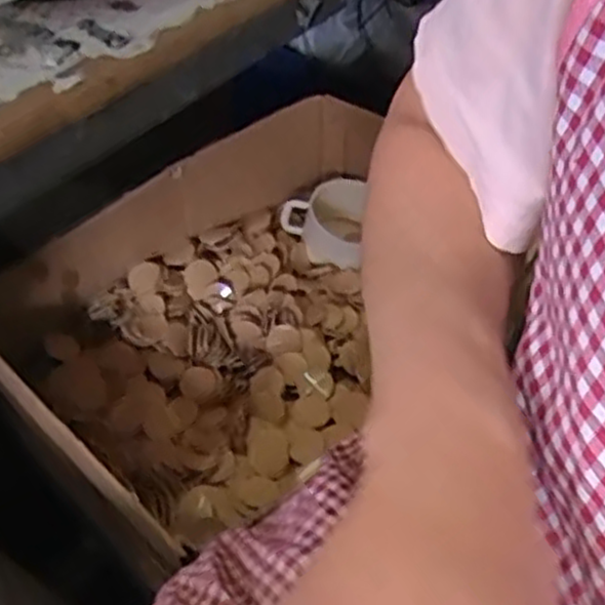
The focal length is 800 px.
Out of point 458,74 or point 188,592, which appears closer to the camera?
point 458,74

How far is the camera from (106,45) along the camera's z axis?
56.8 cm

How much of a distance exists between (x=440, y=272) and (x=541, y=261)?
0.133 feet

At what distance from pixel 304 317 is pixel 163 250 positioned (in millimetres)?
151

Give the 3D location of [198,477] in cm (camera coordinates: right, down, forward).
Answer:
(-8.2, 13.8, 63.2)

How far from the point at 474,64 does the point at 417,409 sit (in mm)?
160

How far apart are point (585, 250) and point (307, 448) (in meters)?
0.451

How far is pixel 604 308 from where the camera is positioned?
0.740ft

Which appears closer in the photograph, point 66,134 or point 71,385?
point 66,134

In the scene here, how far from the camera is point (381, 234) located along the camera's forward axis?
0.359 m

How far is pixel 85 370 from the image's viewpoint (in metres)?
0.727

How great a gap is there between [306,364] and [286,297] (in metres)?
0.077

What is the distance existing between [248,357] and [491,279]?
0.402 metres

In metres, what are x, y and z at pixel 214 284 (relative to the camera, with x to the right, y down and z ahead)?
(-0.082, -0.017, 0.753)

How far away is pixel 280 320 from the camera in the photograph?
72.3 cm

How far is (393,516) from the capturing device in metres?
0.236

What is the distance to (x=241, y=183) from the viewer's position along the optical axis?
0.789m

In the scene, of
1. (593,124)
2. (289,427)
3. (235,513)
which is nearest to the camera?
(593,124)

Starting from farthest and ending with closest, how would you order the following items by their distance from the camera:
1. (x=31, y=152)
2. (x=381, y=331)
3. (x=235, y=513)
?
(x=235, y=513)
(x=31, y=152)
(x=381, y=331)

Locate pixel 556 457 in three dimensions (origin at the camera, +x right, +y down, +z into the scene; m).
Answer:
(0.083, 0.051, 0.260)

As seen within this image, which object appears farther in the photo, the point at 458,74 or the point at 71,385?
the point at 71,385

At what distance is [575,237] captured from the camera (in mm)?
244

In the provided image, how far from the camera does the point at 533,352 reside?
0.929 feet
